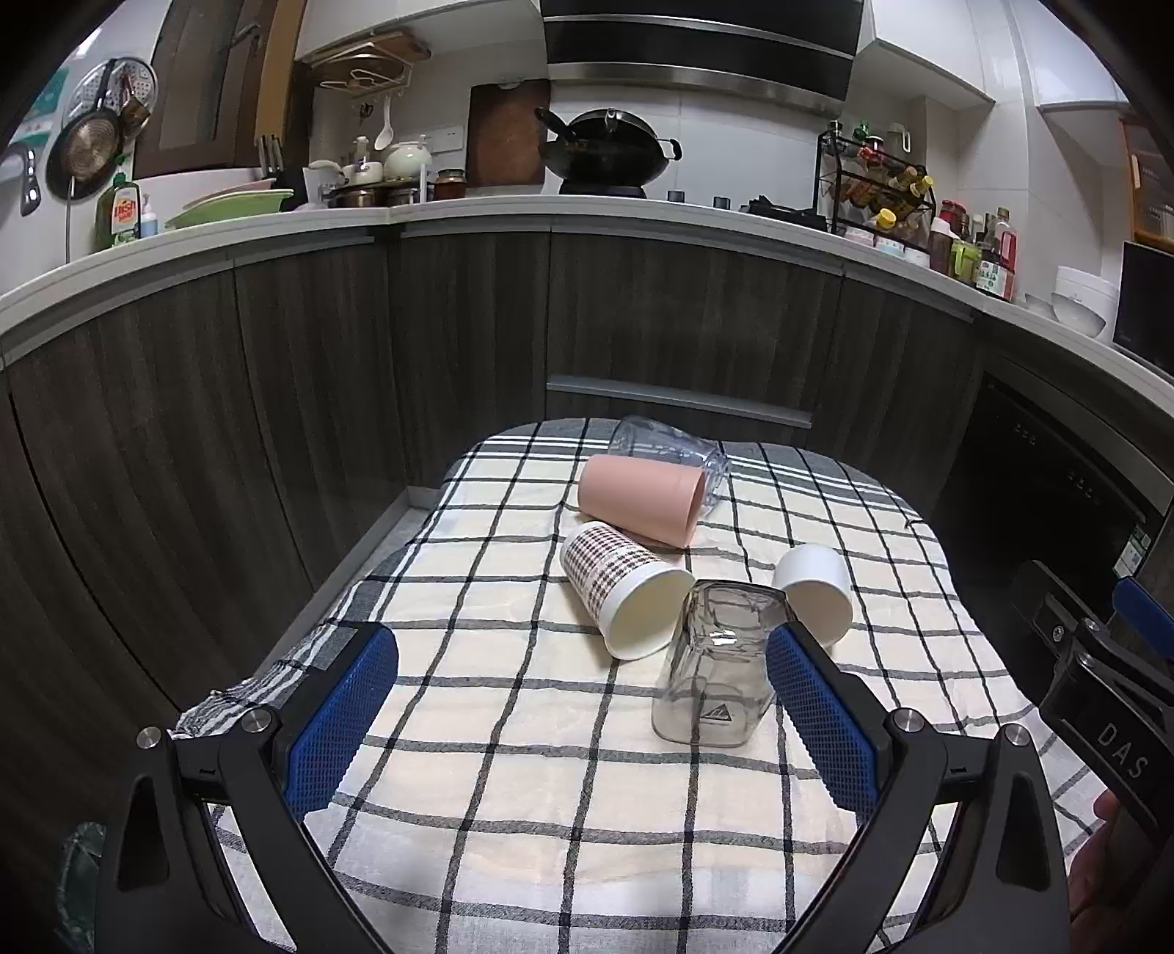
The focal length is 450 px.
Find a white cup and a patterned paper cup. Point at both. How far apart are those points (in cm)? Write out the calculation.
White cup: at (813, 577), depth ≈ 28.0 cm
Patterned paper cup: at (629, 591), depth ≈ 26.5 cm
Offset in the image plane ≈ 13.1 cm
Depth offset = 28.0 − 26.5 = 1.5 cm
Straight-line distance = √(offset in the image plane² + depth offset²) = √(13.1² + 1.5²) = 13.2 cm
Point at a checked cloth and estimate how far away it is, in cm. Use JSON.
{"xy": [511, 806], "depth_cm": 20.0}
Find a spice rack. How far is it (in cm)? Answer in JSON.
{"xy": [910, 236], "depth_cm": 84.3}
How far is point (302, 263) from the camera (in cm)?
59.8
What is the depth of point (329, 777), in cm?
6.5
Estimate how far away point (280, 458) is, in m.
0.67
